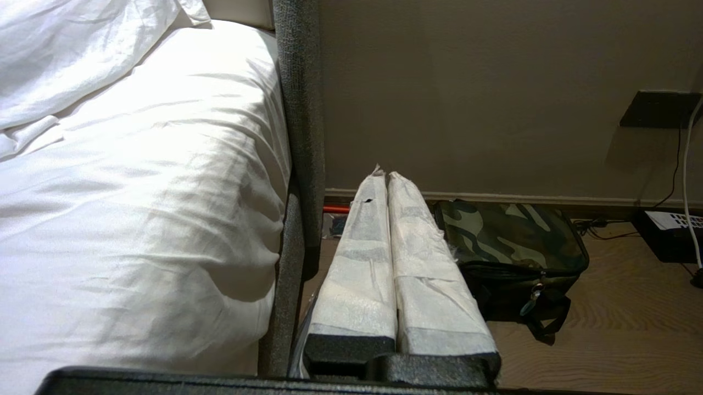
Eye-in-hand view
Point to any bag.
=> (511, 236)
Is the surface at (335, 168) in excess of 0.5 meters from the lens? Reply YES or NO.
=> YES
